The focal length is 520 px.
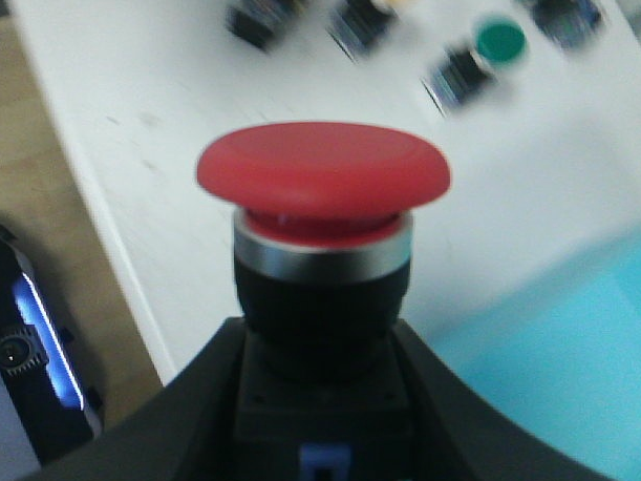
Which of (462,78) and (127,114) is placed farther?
(462,78)

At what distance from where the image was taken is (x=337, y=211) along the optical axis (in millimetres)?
77

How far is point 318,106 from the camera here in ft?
1.253

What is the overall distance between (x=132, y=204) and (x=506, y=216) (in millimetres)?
275

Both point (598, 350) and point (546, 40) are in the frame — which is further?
point (546, 40)

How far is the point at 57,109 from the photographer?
33.4cm

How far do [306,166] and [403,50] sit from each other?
366 millimetres

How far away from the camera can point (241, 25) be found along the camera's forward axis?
368mm

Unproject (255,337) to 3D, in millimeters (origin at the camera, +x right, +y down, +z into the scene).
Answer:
(-13, 19, 101)

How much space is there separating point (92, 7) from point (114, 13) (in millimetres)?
14

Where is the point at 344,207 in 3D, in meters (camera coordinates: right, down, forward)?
(0.004, -0.005, 0.076)

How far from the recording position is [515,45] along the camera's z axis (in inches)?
13.83

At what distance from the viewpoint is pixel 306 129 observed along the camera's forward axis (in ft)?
0.318

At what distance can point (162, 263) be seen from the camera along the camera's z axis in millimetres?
329

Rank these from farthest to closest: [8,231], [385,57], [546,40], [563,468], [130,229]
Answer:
[8,231], [546,40], [385,57], [130,229], [563,468]

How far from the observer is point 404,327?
10.6 centimetres

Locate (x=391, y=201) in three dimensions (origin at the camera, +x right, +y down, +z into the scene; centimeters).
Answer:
(1.1, -0.6, 8.0)

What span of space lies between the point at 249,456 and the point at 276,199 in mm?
40

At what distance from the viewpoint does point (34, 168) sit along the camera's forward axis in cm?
106.9

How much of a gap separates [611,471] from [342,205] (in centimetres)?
39.6

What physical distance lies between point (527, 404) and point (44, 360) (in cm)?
78.7

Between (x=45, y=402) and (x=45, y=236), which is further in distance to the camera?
(x=45, y=236)

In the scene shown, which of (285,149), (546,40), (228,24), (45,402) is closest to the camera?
(285,149)
